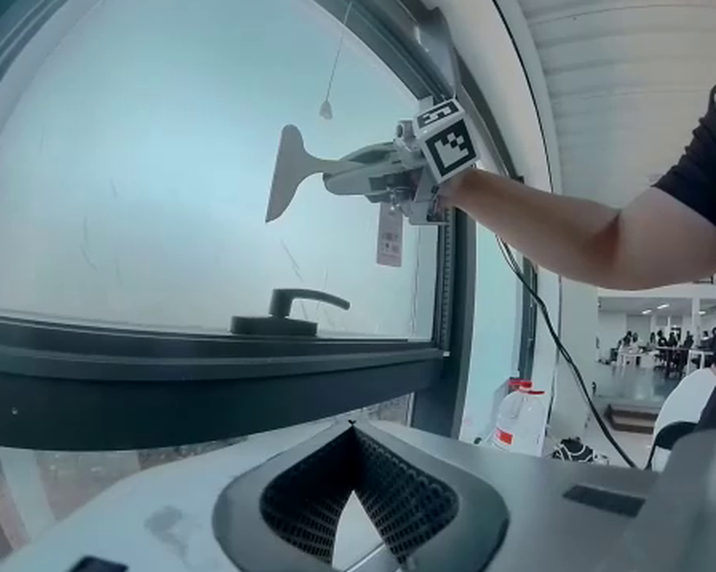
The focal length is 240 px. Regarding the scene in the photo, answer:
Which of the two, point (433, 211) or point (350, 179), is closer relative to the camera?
point (350, 179)

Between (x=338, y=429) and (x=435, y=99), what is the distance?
0.871 meters

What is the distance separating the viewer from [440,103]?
641 millimetres

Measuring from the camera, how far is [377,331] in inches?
18.74

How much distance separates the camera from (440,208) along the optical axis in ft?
1.150

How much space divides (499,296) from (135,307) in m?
1.539

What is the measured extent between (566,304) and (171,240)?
11.202 feet

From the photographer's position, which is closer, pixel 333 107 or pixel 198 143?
pixel 198 143

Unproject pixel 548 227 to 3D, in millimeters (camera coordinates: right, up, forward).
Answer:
(281, 90, 304)

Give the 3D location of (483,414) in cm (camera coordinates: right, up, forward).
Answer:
(68.0, -67.8, 111.3)

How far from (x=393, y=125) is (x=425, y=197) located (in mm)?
392

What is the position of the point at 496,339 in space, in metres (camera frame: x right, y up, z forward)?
(0.788, -0.294, 1.253)

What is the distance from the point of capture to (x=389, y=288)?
1.693 feet

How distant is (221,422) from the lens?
0.206m

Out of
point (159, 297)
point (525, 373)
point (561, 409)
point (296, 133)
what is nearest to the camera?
point (159, 297)

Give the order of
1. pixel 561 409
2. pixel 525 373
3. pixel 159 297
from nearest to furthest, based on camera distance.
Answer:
1. pixel 159 297
2. pixel 525 373
3. pixel 561 409

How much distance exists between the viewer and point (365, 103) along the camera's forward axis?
487 millimetres

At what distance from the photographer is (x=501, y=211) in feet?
1.063

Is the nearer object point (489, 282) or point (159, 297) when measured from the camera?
point (159, 297)

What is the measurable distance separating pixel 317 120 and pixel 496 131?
1.793 metres

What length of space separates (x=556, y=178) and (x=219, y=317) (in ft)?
9.953

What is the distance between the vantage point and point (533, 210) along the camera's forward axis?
306 mm

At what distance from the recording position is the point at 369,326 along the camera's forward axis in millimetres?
460
